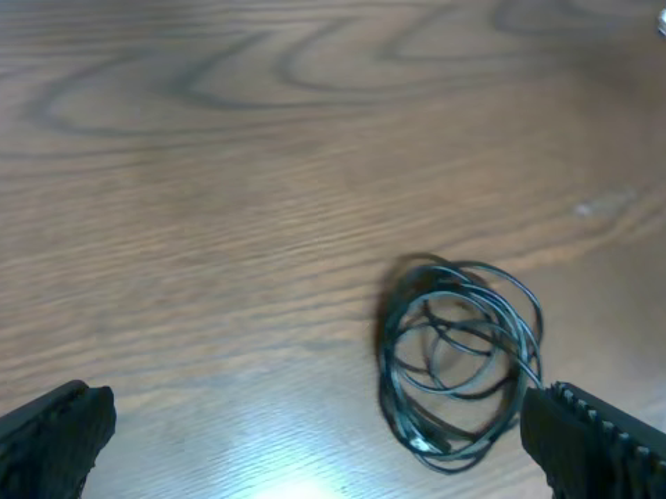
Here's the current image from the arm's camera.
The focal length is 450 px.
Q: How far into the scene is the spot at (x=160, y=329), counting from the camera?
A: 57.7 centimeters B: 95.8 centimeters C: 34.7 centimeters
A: C
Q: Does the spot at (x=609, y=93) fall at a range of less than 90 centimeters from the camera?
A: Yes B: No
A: A
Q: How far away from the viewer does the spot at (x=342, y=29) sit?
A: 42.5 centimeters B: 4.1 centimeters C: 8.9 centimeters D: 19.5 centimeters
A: A
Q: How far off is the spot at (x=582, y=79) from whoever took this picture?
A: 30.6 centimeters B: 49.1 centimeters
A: B
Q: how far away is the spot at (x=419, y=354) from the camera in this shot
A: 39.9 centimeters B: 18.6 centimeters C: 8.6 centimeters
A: A
